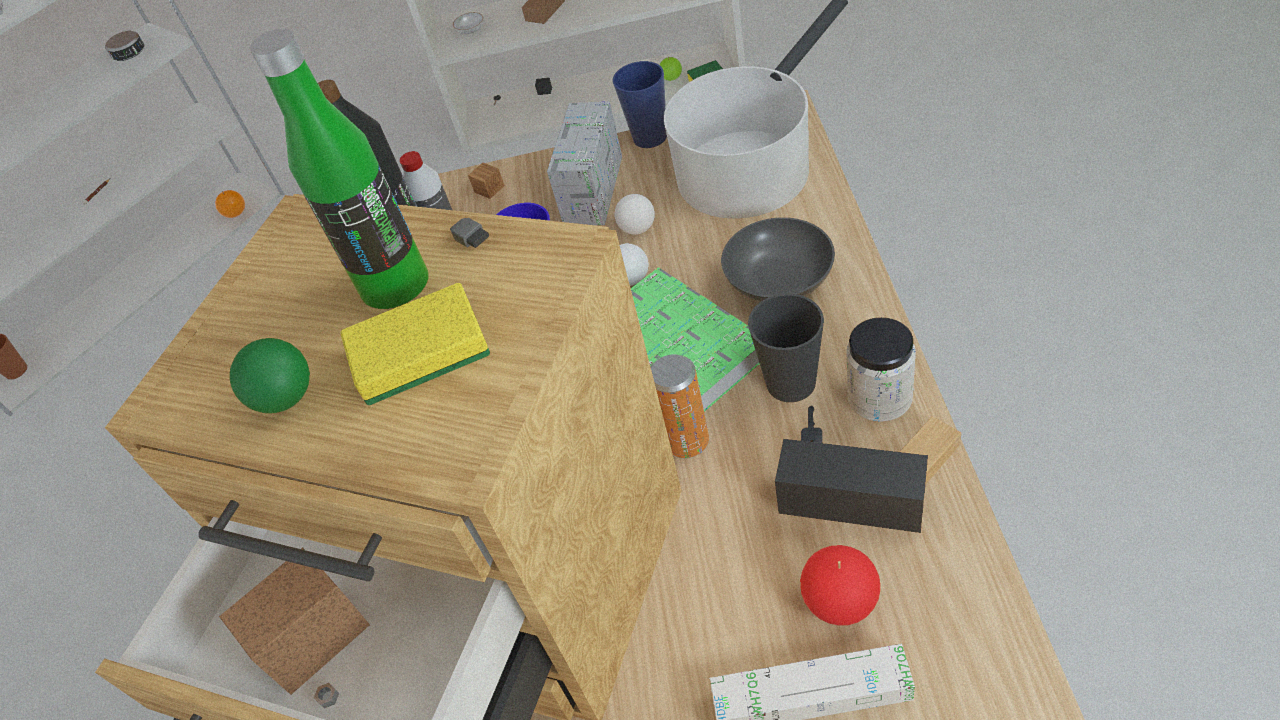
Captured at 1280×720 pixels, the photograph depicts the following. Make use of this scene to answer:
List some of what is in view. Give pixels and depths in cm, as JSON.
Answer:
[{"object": "sponge", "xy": [413, 344], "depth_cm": 75.1}, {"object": "jar", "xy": [880, 369], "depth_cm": 107.9}]

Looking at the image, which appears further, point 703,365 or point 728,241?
point 728,241

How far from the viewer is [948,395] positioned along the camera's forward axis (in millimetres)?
2023

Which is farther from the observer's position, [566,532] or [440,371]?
[566,532]

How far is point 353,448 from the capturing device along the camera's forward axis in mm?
729

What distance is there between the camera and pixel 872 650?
3.107 ft

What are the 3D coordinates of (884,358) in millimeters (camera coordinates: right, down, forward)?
(263, -2, 1075)

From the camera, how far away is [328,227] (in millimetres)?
755

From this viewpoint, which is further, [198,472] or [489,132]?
[489,132]

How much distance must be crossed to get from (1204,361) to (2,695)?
2.448m

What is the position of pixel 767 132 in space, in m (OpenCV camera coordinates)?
(0.194, -0.346, 1.516)

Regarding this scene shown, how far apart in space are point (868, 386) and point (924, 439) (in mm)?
84

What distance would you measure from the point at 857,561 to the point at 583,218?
68.7 centimetres

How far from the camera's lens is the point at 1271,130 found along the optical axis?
7.704ft

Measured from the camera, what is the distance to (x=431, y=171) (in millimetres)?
1424

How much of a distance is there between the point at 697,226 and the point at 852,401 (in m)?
0.391

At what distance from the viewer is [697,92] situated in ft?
4.788

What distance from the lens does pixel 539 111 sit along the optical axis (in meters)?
2.864
